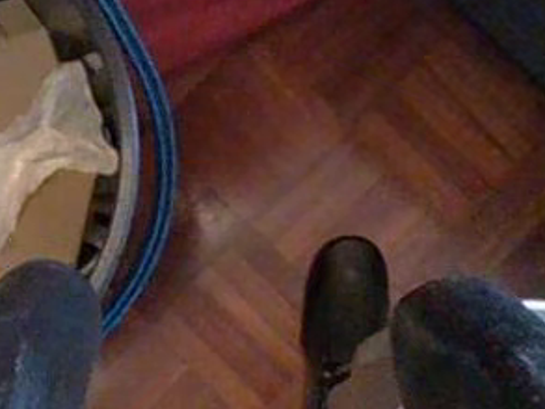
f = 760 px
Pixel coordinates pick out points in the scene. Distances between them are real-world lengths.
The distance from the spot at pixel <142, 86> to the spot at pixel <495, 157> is 347 mm.
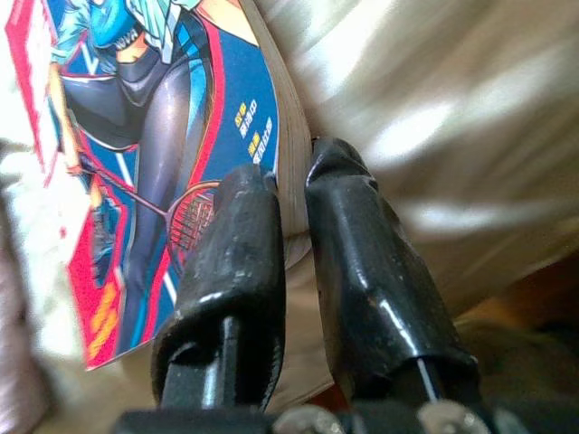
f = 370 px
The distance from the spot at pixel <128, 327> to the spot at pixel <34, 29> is 153 mm.
